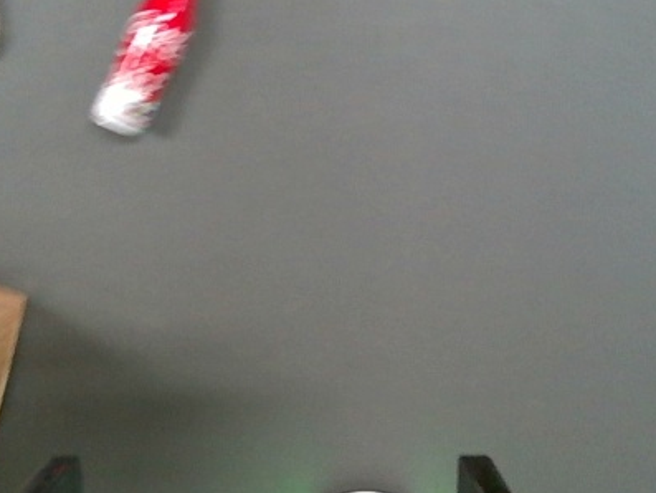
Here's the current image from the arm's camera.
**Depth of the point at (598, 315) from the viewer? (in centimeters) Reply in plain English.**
The scene depth at the point at (598, 315) is 72.0 cm.

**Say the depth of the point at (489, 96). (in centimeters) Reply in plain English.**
The scene depth at the point at (489, 96) is 66.7 cm.

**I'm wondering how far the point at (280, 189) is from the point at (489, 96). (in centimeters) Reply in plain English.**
In the real scene, the point at (489, 96) and the point at (280, 189) are separated by 23.9 cm, point to point.

